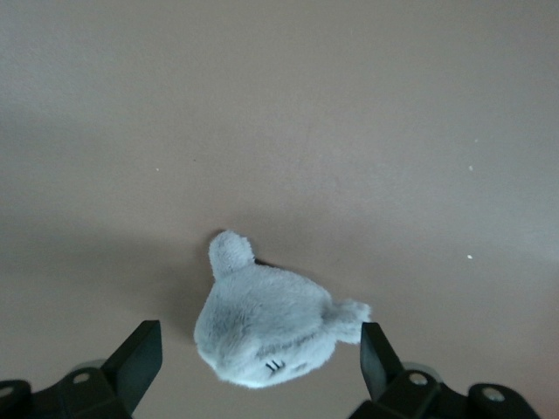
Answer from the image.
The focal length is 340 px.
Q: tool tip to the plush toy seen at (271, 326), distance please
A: 42 mm
